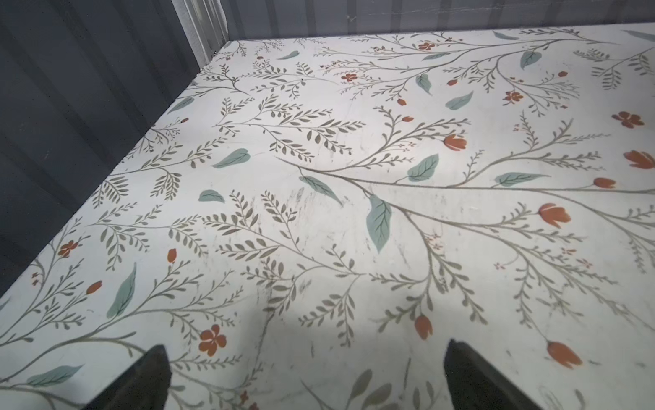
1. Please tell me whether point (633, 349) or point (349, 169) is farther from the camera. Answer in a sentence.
My answer is point (349, 169).
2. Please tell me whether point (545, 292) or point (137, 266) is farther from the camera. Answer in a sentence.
My answer is point (137, 266).
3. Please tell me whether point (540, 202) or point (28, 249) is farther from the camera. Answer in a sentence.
My answer is point (28, 249).
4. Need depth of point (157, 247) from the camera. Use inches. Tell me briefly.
Roughly 7.3 inches from the viewpoint.
